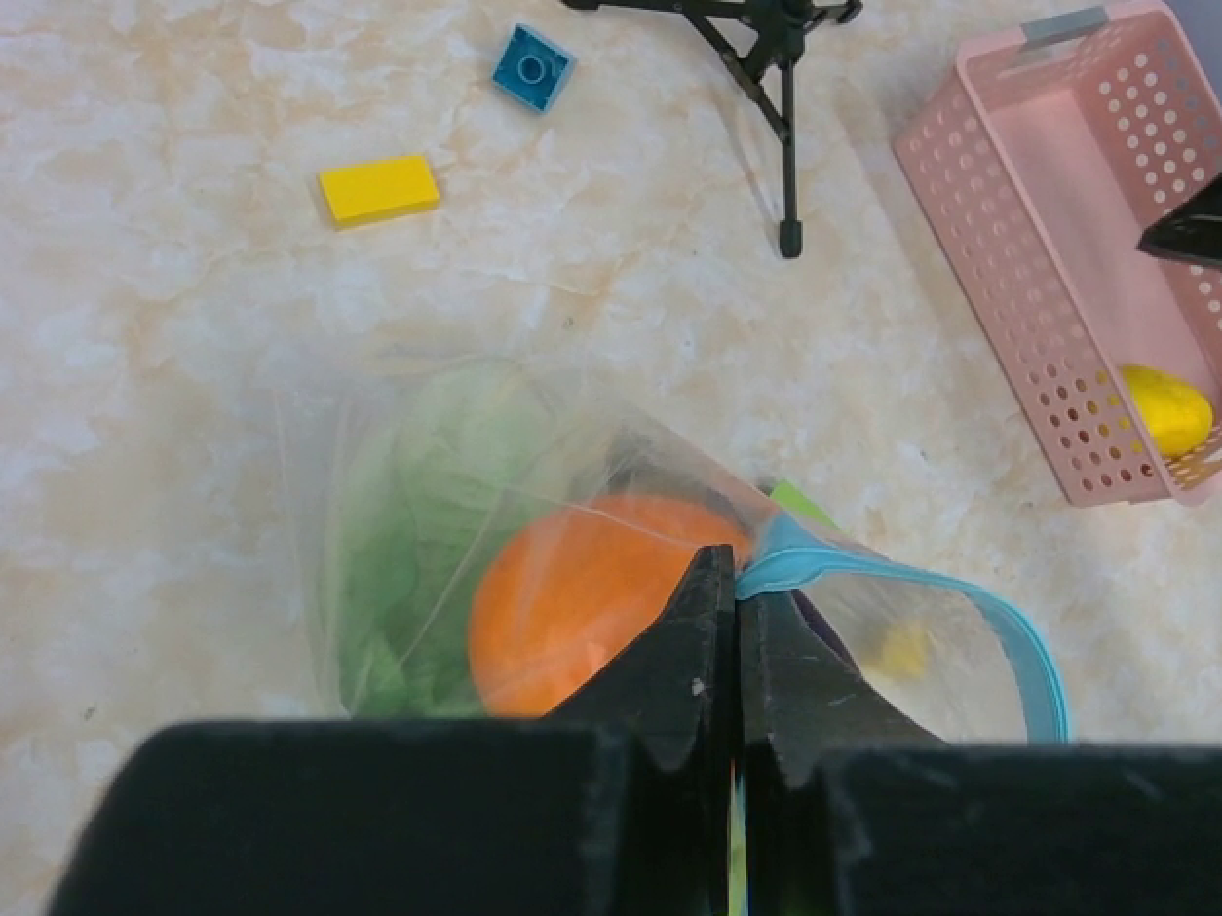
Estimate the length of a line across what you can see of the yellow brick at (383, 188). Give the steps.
Physical size ≈ 5.0 cm
Opposite edges: (325, 200), (432, 179)
Apparent size = √((432 - 325)² + (200 - 179)²) = 109 px
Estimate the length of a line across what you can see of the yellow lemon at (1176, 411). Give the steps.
Physical size ≈ 5.7 cm
Opposite edges: (1151, 368), (1196, 447)
Apparent size = √((1196 - 1151)² + (447 - 368)²) = 91 px
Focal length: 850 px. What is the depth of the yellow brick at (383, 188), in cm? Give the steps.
Distance = focal length · physical size / apparent size = 850 · 5.0 / 109 = 39.0 cm
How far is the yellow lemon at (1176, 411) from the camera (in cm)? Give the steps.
Distance = focal length · physical size / apparent size = 850 · 5.7 / 91 = 53.2 cm
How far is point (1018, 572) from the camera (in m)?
0.519
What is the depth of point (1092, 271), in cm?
59.7
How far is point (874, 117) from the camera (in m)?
0.549
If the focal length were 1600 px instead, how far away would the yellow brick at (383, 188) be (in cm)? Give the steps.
Distance = focal length · physical size / apparent size = 1600 · 5.0 / 109 = 73.4 cm
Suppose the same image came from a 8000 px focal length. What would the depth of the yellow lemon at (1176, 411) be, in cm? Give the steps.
Distance = focal length · physical size / apparent size = 8000 · 5.7 / 91 = 501.1 cm
